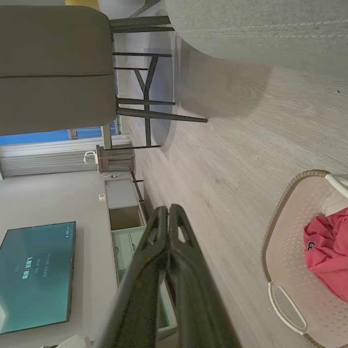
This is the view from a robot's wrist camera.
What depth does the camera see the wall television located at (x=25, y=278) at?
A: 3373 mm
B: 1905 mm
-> B
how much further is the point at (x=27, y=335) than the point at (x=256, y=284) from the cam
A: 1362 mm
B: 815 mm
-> B
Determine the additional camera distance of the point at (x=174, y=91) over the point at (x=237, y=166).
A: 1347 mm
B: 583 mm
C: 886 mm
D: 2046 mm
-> B
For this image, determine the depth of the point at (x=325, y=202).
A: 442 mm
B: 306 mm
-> A
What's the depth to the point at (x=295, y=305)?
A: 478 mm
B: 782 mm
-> A
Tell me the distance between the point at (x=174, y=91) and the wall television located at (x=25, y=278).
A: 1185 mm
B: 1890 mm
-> B
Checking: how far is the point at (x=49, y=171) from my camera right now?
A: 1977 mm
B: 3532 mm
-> B
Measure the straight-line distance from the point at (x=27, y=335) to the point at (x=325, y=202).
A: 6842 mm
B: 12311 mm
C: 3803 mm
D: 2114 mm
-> D
